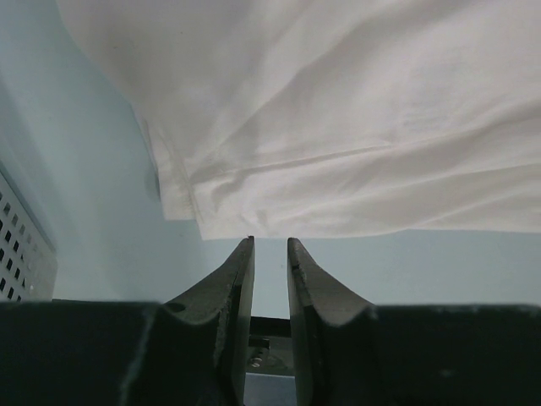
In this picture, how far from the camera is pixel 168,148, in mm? 184 mm
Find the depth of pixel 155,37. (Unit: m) 0.140 m
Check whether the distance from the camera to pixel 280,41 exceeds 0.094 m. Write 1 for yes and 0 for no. 1
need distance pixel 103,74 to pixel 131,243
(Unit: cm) 14.2 cm
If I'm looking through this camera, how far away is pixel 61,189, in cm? 22.2 cm
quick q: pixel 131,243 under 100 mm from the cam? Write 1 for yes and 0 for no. 0
